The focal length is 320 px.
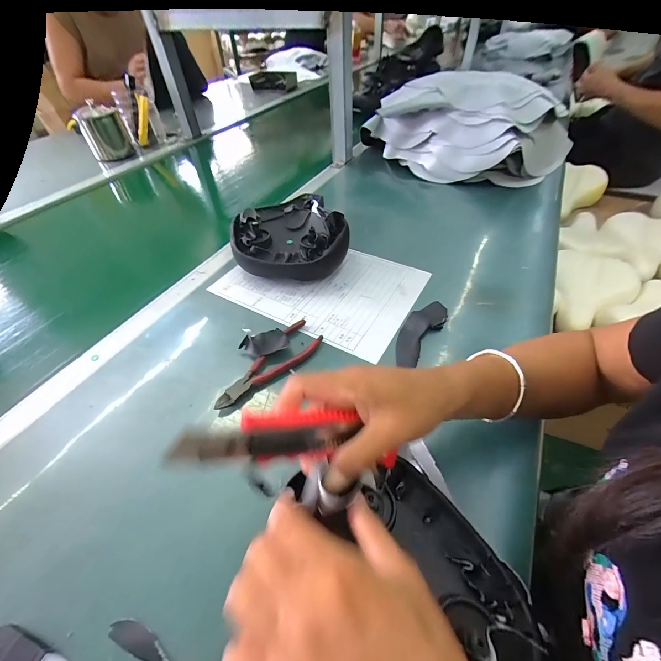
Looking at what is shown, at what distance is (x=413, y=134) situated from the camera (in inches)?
31.39

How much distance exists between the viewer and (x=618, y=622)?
5.80 inches

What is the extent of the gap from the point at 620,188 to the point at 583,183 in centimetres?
25.5

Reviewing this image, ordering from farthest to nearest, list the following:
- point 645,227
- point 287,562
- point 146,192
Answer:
point 146,192
point 645,227
point 287,562

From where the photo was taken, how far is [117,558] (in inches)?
10.52

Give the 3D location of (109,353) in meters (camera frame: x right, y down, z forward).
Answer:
(-0.295, 0.031, 0.425)

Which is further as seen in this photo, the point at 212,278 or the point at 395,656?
the point at 212,278

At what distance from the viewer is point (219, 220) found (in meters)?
1.152

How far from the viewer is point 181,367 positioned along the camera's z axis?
0.406m

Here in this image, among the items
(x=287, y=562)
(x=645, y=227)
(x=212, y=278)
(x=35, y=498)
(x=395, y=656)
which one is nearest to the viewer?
(x=395, y=656)

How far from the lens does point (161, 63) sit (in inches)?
36.02

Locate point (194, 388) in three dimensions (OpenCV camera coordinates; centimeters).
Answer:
(-16.4, 7.0, 38.3)

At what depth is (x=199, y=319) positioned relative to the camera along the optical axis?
1.498 ft

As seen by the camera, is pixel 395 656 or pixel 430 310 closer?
pixel 395 656

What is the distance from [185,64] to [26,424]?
1.662m

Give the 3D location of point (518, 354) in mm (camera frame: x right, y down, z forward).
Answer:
(172, 22, 292)

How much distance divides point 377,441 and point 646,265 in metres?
0.949

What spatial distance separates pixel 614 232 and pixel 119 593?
1.172 meters

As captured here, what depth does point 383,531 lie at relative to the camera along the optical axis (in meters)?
0.187

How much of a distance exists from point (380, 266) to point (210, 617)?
471mm

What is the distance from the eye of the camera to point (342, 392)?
8.14 inches

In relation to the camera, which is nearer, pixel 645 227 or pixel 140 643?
pixel 140 643

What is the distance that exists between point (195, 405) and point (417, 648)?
1.000ft
